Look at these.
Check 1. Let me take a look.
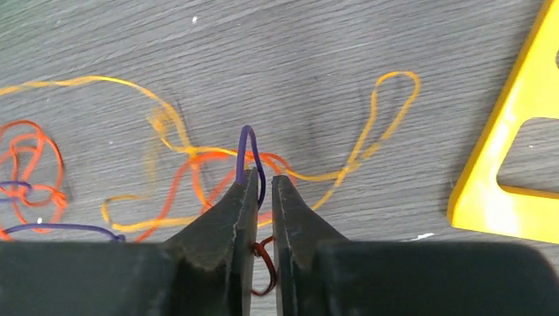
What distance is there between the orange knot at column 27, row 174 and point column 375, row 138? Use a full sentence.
The Euclidean distance from the orange knot at column 27, row 174 to point column 375, row 138 measures 22.7 centimetres.

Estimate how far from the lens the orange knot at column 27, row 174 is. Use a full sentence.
The camera is separated from the orange knot at column 27, row 174 by 25.4 centimetres.

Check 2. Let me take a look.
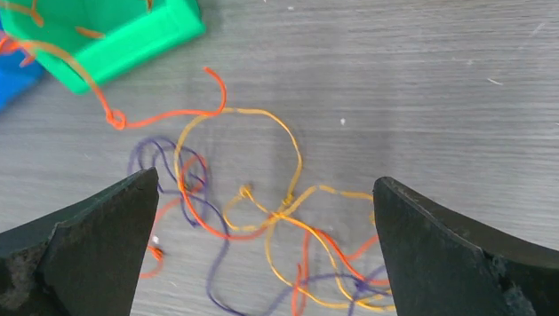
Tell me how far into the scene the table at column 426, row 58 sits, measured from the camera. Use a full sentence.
The table at column 426, row 58 has a depth from the camera of 24.7 centimetres.

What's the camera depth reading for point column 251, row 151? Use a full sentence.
The distance between the lens and point column 251, row 151 is 28.2 centimetres.

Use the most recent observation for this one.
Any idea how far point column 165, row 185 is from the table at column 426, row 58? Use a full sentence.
The straight-line distance between point column 165, row 185 and the table at column 426, row 58 is 21.2 centimetres.

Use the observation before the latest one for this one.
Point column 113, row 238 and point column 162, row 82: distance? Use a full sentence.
The 3D distance between point column 113, row 238 and point column 162, row 82 comes to 10.5 centimetres.

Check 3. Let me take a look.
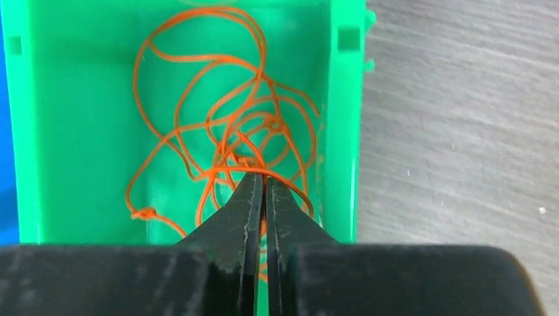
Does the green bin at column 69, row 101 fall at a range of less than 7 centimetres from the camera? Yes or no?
No.

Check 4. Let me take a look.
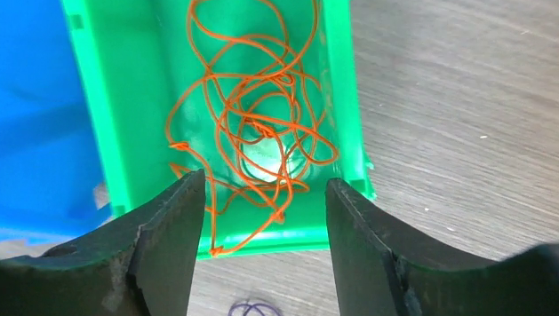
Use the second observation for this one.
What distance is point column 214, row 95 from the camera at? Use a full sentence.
In camera coordinates, point column 214, row 95 has a depth of 29.1 centimetres.

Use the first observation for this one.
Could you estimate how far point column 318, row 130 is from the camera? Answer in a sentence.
The distance between the camera and point column 318, row 130 comes out to 20.2 centimetres.

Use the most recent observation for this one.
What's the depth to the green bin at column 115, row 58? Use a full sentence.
The depth of the green bin at column 115, row 58 is 17.9 centimetres.

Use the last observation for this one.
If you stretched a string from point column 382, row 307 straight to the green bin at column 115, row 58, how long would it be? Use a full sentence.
Point column 382, row 307 and the green bin at column 115, row 58 are 16.4 centimetres apart.

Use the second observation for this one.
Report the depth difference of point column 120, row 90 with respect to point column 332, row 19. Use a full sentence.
The front-to-back separation from point column 332, row 19 back to point column 120, row 90 is 5.2 centimetres.

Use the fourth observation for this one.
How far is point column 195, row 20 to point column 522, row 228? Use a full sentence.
From point column 195, row 20 to point column 522, row 228 it is 24.7 centimetres.

